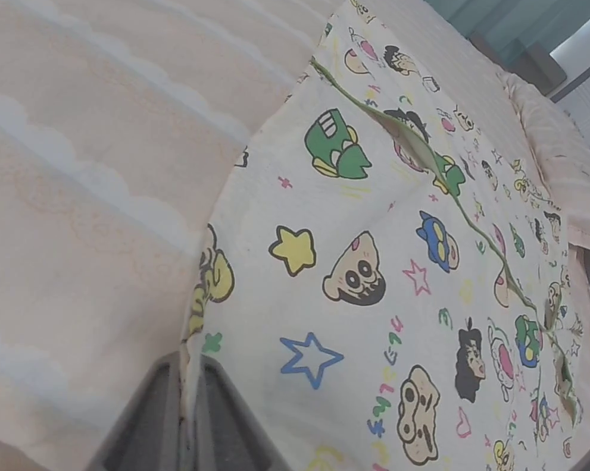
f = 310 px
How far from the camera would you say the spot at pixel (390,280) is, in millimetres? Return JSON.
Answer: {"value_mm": 190}
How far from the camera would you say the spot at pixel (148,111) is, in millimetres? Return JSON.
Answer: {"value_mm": 134}
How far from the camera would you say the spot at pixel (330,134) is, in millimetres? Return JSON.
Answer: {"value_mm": 203}
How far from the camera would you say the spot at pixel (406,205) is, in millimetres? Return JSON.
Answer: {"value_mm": 226}
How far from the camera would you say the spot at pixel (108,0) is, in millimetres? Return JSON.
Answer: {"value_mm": 143}
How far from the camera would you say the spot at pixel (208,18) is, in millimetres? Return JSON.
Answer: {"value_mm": 190}
